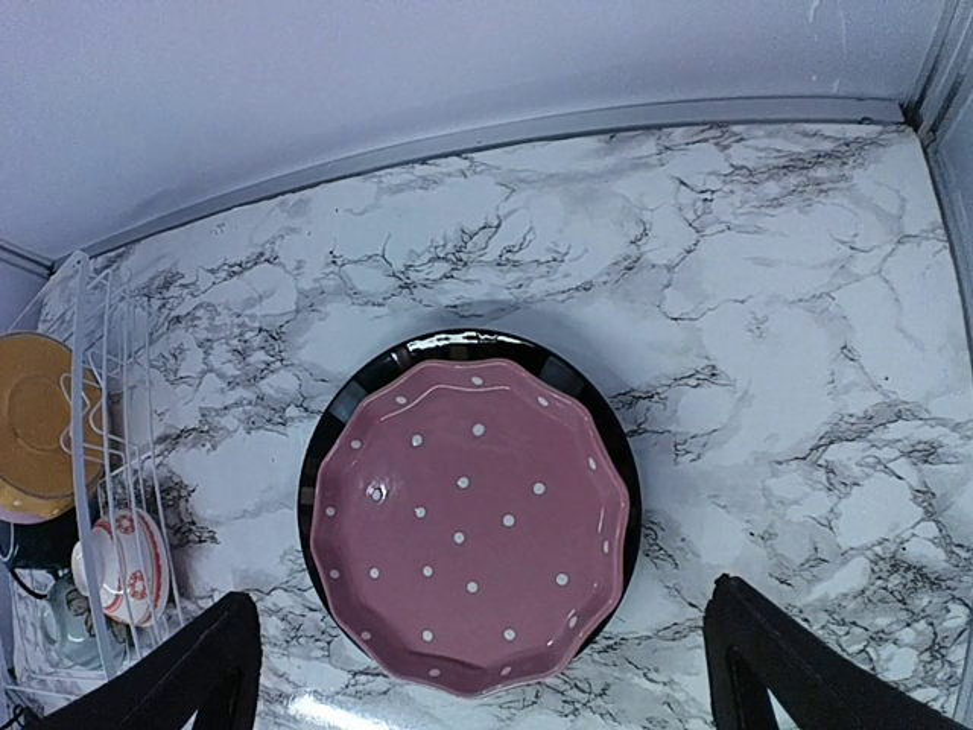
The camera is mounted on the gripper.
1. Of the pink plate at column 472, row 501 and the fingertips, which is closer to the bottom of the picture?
the fingertips
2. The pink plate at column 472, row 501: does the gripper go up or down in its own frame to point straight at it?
down
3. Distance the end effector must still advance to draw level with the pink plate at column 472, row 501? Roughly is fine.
6 inches
